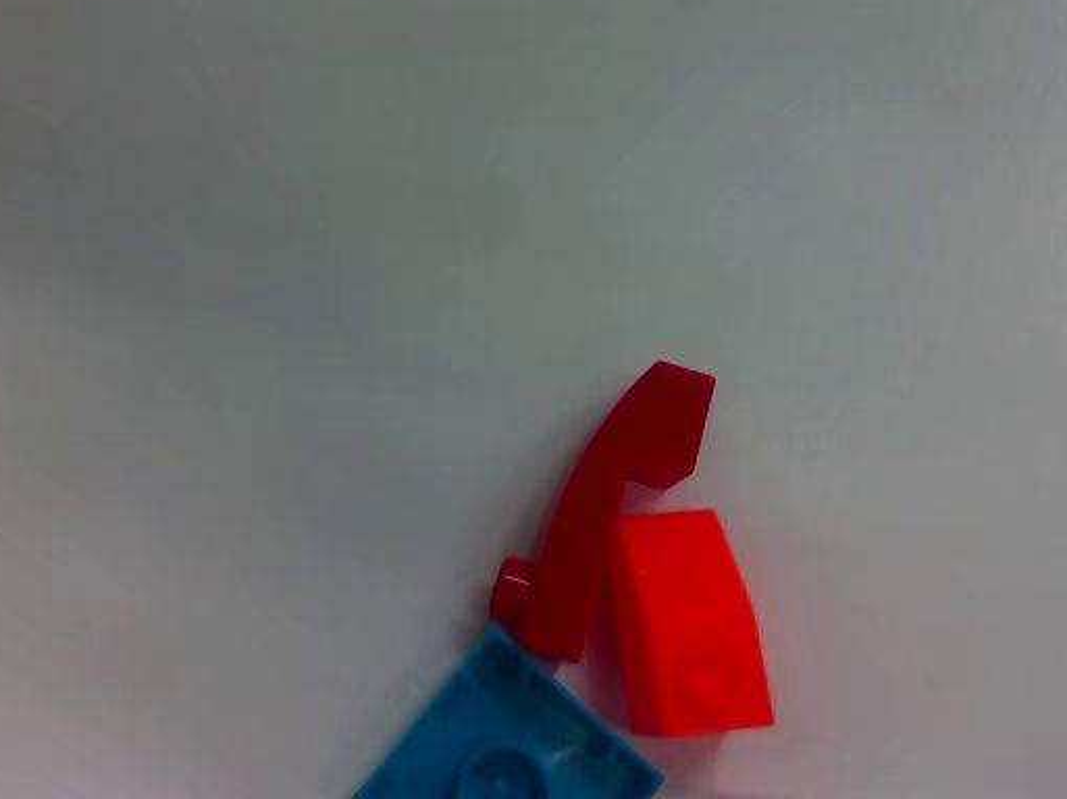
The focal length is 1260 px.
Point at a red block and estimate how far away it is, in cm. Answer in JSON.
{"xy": [693, 664], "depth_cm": 17.8}
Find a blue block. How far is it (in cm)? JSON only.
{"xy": [504, 735], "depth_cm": 18.3}
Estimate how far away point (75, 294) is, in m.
0.201
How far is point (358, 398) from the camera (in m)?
0.200
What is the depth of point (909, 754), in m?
0.191
